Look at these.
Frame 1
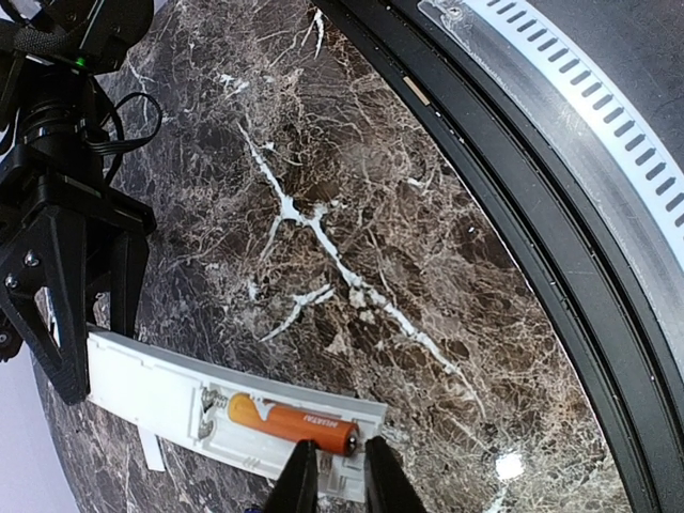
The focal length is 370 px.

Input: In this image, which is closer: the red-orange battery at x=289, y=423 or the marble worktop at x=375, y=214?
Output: red-orange battery
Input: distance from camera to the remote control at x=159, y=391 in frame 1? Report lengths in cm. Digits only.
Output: 11.4
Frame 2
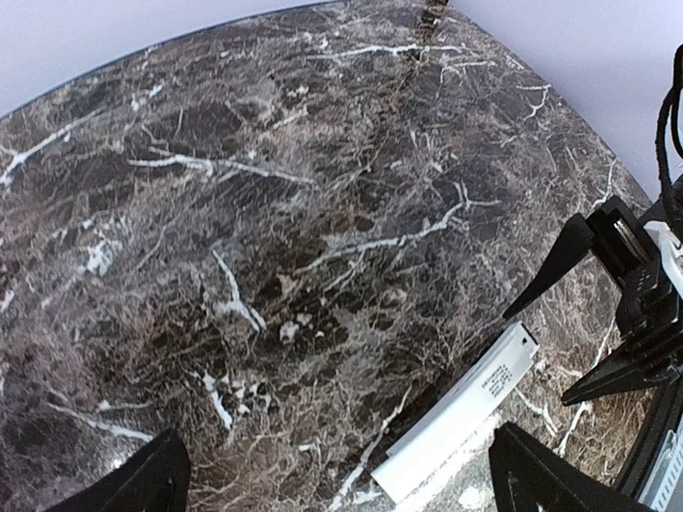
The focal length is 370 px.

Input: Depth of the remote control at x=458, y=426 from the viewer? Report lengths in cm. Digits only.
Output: 22.3
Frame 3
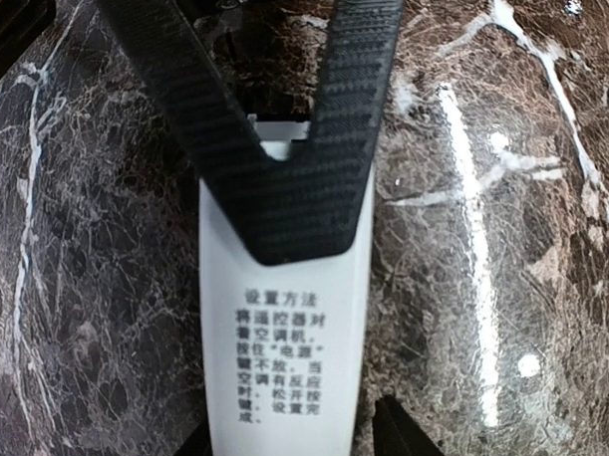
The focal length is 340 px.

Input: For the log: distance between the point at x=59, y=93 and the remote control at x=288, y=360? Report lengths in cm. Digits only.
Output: 15.7
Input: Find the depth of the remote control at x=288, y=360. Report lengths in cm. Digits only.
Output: 5.6
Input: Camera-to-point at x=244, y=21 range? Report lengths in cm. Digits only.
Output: 11.7
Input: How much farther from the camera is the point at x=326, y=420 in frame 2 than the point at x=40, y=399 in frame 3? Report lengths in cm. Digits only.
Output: 12.1
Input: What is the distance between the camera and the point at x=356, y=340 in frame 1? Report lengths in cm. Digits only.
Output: 23.4
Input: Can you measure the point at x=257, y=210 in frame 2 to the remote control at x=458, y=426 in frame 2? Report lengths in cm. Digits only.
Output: 22.3
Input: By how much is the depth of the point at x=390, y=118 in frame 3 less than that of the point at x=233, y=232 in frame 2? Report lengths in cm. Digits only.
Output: 16.9
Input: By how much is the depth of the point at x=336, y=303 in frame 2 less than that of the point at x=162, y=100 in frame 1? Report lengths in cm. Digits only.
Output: 8.5
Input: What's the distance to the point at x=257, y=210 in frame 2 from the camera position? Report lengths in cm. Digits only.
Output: 29.1
